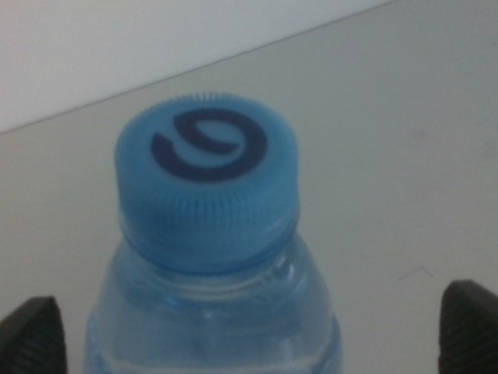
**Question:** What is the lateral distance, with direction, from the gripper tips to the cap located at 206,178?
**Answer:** left by 1.9 centimetres

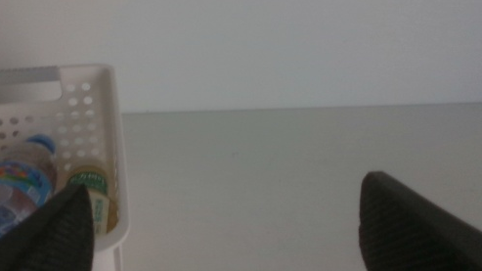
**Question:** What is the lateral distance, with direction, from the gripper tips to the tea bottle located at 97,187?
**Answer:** left by 12.4 centimetres

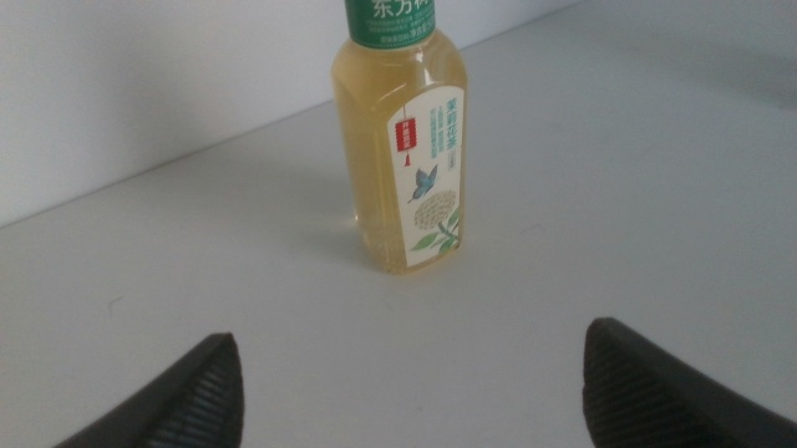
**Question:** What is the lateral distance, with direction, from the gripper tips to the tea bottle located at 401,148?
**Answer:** left by 0.2 centimetres

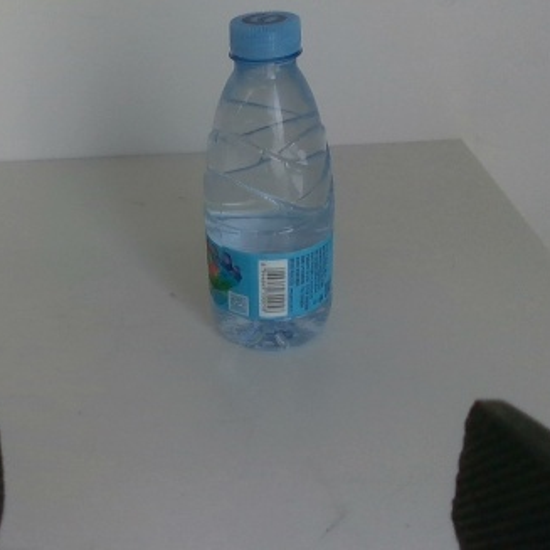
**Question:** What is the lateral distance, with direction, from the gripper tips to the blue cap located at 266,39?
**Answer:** right by 2.4 centimetres

